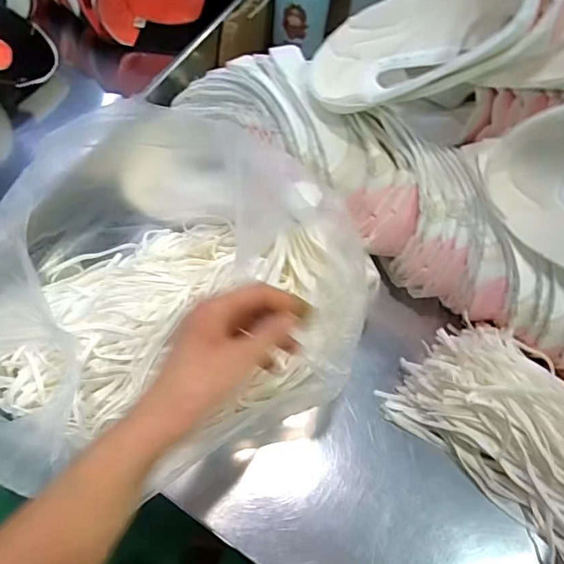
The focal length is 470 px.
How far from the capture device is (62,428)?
401 mm

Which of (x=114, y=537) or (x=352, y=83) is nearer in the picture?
(x=114, y=537)

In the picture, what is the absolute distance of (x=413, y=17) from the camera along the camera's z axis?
0.565 m

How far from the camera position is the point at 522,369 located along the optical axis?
1.652 feet

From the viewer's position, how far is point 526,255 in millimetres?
488

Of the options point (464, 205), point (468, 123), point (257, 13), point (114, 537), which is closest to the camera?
point (114, 537)

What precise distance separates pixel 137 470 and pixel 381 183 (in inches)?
15.59

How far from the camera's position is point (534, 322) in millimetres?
496

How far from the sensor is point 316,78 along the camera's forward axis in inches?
21.08

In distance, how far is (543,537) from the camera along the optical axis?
18.95 inches

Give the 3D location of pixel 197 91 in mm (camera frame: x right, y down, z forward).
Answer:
(-107, -234, 611)

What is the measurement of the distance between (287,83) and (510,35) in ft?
0.710

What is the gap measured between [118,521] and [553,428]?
1.413ft

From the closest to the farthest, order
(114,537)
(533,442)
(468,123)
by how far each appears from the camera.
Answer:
(114,537) → (533,442) → (468,123)

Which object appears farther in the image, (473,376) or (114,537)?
(473,376)

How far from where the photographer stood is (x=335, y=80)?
539 millimetres

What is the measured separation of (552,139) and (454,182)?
105 mm

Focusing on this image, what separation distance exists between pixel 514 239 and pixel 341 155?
7.75 inches

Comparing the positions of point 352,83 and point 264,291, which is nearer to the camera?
point 264,291

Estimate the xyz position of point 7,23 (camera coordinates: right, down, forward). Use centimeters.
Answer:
(-42.4, -39.3, 74.6)

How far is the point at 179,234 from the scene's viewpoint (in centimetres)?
58.8

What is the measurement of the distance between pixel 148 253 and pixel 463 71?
384 mm

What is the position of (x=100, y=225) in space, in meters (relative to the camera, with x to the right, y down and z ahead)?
(-0.244, -0.074, 0.628)
